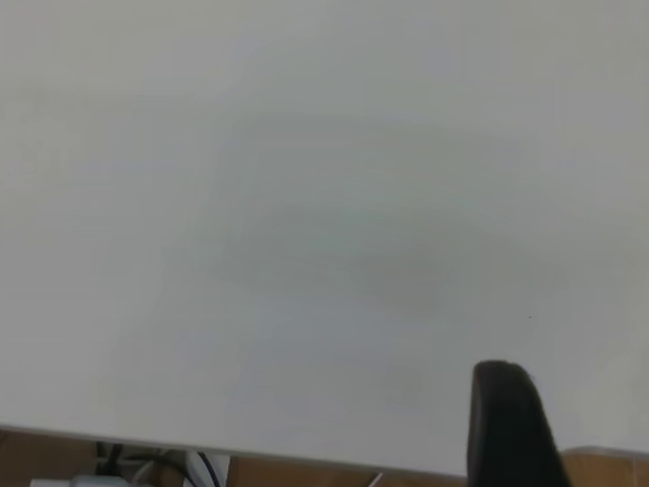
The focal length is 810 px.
what is distance of the spot at pixel (438, 161) to the camera
Report lengths in centimetres.
Answer: The camera is 54.2 centimeters from the spot at pixel (438, 161).
Distance, the spot at pixel (433, 474) to the spot at pixel (451, 409)? Report lengths in centimetres.
Answer: Estimated: 3.8 centimeters.
distance from camera to the spot at pixel (433, 474)? Report lengths in centimetres.
Answer: That's 45.6 centimeters.
Could you figure out which of the spot at pixel (259, 54) and the spot at pixel (451, 409) is farther away?
Answer: The farther one is the spot at pixel (259, 54).
What distance is the spot at pixel (563, 271) from the camera at? Report lengths in centimetres.
Answer: 50.9 centimeters.
